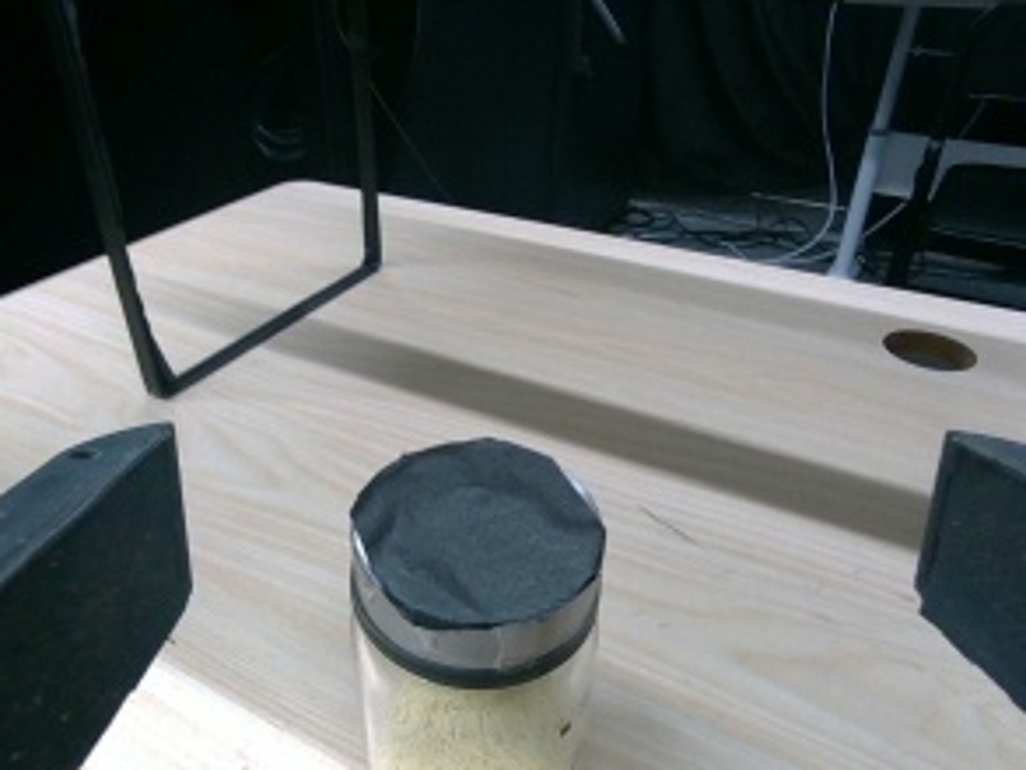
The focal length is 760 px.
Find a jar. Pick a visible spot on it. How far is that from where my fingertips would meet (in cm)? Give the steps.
Where the fingertips would meet: at (538, 442), depth ≈ 11.2 cm
Jar: at (477, 530), depth ≈ 16.0 cm
Ahead = object depth - fingertip depth = 16.0 - 11.2 = 4.8 cm
Right of the fingertips ≈ -0.9 cm
Down from the fingertips ≈ 2.1 cm
Distance = sqrt(ahead^2 + right^2 + down^2) = sqrt(4.8^2 + (-0.9)^2 + 2.1^2) = 5.3 cm
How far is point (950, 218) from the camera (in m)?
1.22
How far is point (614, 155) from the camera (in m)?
2.12
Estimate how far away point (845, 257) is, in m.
1.95
